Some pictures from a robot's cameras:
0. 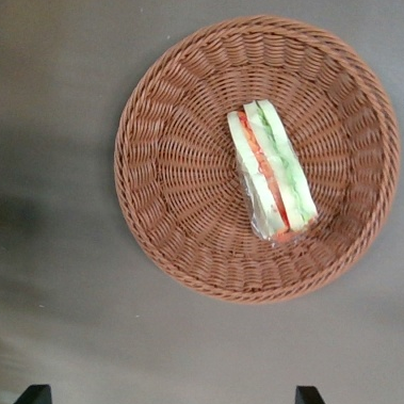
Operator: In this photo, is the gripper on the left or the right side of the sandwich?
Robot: left
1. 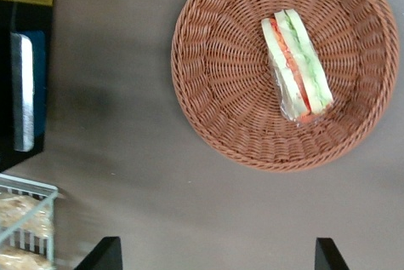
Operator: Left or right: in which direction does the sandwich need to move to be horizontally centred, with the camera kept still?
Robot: left
